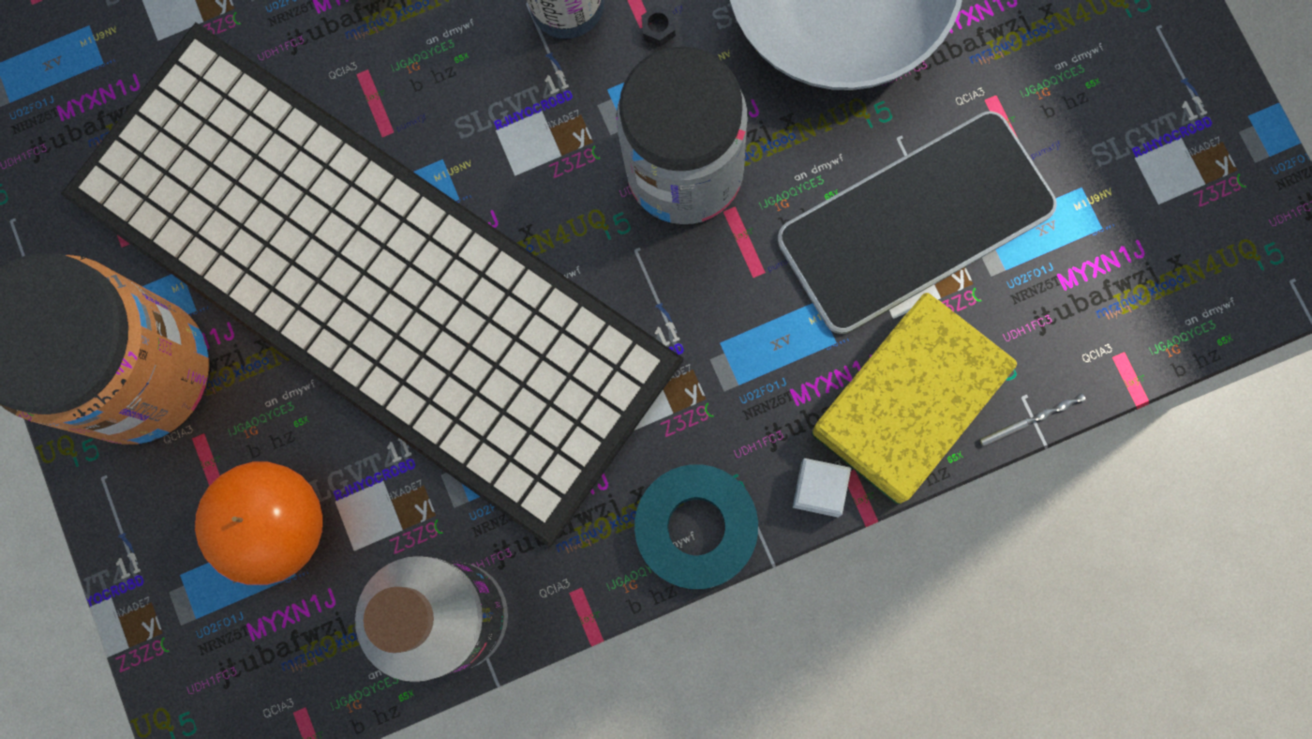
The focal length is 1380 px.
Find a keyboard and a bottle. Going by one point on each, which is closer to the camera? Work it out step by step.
Keyboard: at (375, 282), depth ≈ 79.5 cm
Bottle: at (429, 618), depth ≈ 63.6 cm
Depths: 63.6 < 79.5
Answer: bottle
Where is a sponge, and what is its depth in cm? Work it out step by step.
Position in the image: (914, 399)
Opposite edges: (855, 470), (971, 326)
Span in pixels = √((971 − 855)² + (470 − 326)²) = 185 px
True span ≈ 10.2 cm
Depth = focal length × true span / span in pixels = 1380 × 10.2 / 185 = 76.1 cm
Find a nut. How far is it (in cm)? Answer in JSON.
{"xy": [654, 16], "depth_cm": 82.3}
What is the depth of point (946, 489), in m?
0.776
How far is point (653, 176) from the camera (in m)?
0.723
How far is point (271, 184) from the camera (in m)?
0.807
